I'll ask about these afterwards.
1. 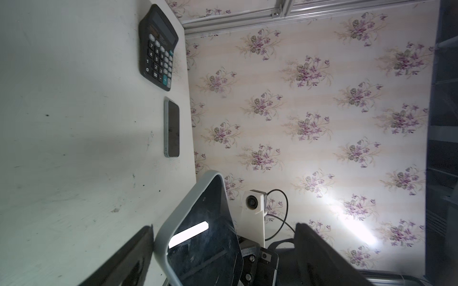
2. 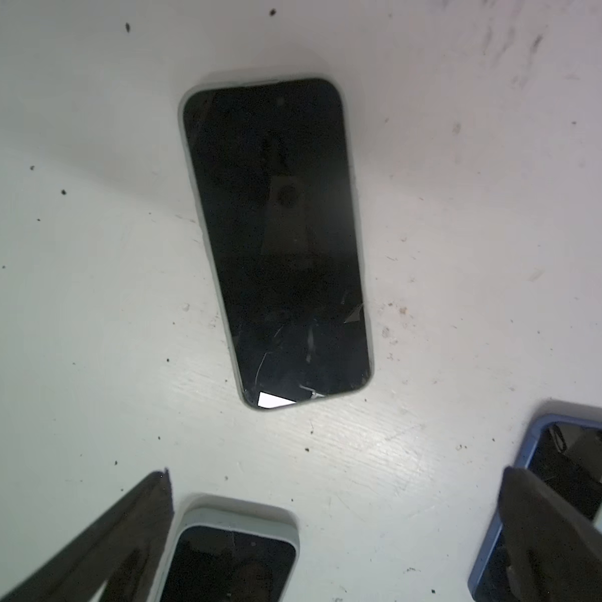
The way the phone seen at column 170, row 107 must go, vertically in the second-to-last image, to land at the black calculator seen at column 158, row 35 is up.
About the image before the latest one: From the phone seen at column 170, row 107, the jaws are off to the right as seen in the photo.
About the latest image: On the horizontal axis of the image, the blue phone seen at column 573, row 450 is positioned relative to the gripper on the right.
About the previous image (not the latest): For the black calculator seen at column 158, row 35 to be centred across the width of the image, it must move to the right.
